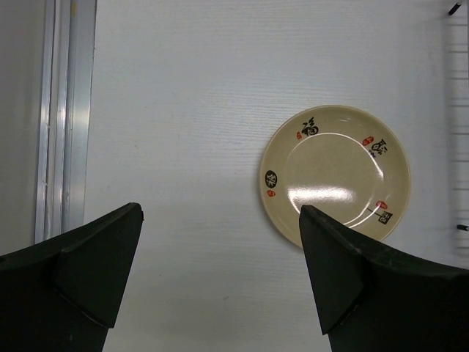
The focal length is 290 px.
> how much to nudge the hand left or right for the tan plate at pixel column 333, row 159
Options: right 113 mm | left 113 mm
right 113 mm
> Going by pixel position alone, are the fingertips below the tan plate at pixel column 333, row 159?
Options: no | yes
yes
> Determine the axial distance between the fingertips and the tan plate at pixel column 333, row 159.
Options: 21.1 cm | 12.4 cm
12.4 cm
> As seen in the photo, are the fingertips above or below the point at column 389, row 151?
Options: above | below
below
